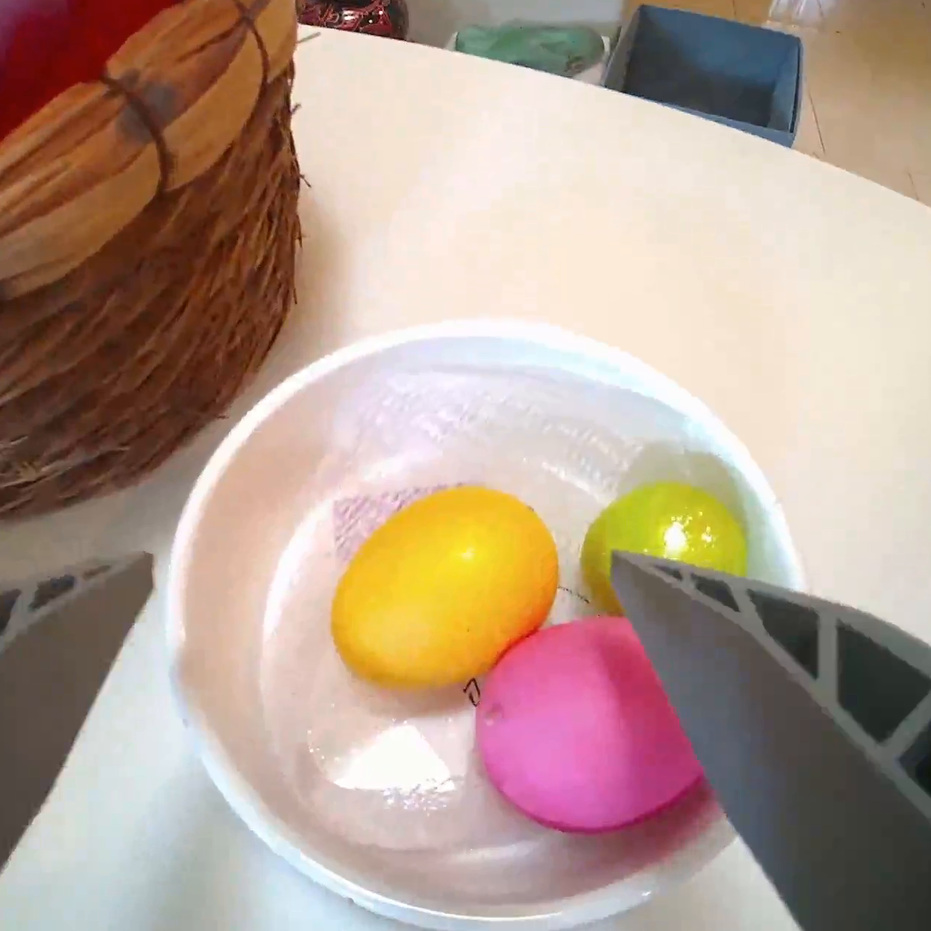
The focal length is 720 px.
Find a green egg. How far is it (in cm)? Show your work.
Position in the image: (661, 530)
Edges: (581, 564), (736, 515)
Size in the image = √((736 - 581)² + (564 - 515)²) = 163 px
Real size ≈ 3.7 cm
Distance = focal length × real size / size in the image = 720 × 3.7 / 163 = 16.3 cm
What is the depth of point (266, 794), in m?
0.13
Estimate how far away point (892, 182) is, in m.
1.54
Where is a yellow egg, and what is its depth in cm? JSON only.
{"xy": [439, 602], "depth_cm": 15.2}
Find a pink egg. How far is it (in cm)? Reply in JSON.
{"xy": [565, 734], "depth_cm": 13.1}
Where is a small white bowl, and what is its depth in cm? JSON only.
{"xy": [230, 627], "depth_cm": 16.6}
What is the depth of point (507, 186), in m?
0.32
